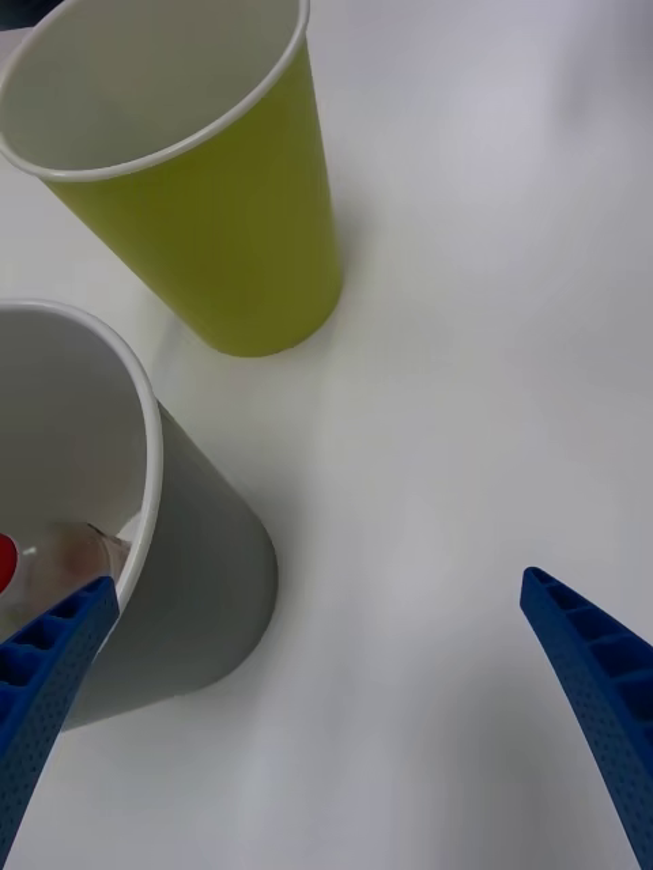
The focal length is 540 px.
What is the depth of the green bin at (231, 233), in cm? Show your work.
True size ≈ 19.2 cm
Edge pixels: (38, 178), (327, 178)
Apparent size = 327 − 38 = 289 px
Distance = focal length × true size ÷ apparent size = 540 × 19.2 ÷ 289 = 35.9 cm
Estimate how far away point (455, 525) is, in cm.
39.1
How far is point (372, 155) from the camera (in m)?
0.553
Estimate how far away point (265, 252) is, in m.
0.370
